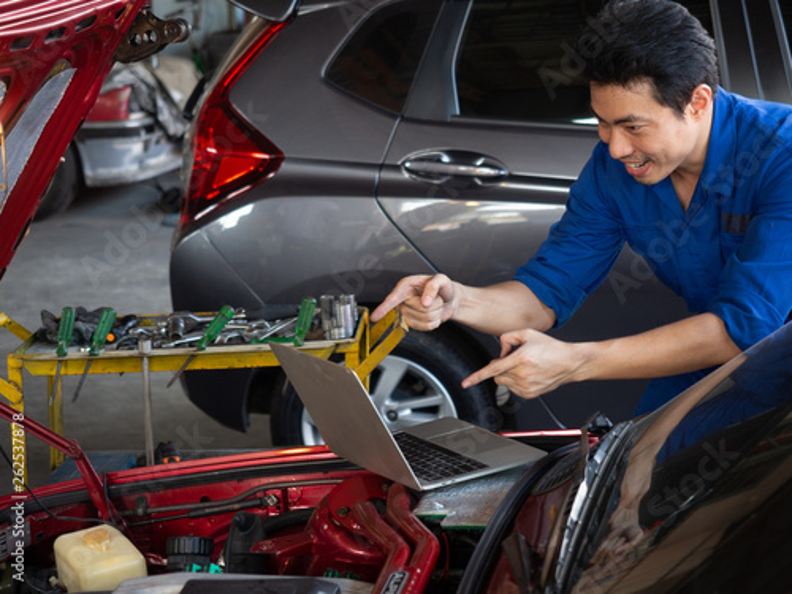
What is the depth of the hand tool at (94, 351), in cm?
274.4
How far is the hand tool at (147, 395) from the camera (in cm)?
273.0
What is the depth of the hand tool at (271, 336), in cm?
276.8
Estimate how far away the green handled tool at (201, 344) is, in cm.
274.2
